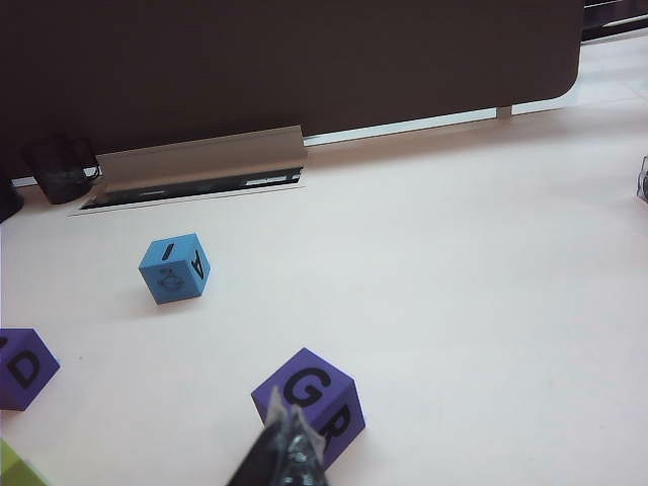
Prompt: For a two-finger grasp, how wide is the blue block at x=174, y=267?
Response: ~0.071 meters

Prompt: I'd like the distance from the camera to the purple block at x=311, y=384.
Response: ~0.307 meters

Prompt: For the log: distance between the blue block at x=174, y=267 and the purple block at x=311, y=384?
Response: ~0.235 meters

